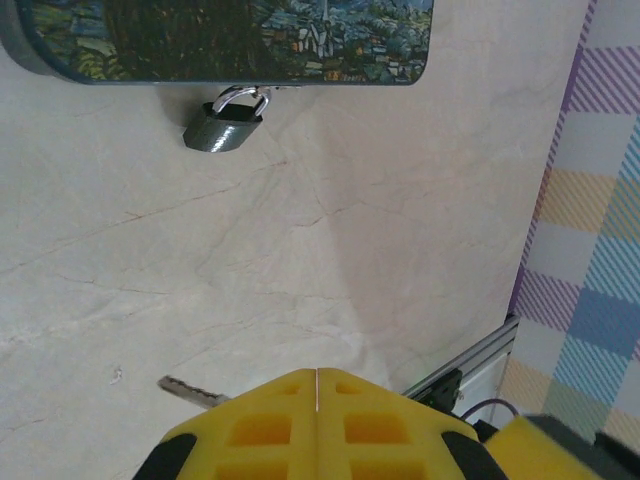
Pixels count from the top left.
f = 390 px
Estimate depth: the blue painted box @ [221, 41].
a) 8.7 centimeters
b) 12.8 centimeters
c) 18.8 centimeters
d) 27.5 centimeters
b
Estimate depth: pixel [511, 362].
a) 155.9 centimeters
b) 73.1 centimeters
b
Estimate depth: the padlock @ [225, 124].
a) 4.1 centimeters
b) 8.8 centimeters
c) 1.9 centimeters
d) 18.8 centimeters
d
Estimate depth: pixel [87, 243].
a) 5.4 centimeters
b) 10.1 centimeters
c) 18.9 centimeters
c
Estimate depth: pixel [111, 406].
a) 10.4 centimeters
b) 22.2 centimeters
b
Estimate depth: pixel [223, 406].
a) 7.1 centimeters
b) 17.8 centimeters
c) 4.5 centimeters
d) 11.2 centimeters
a
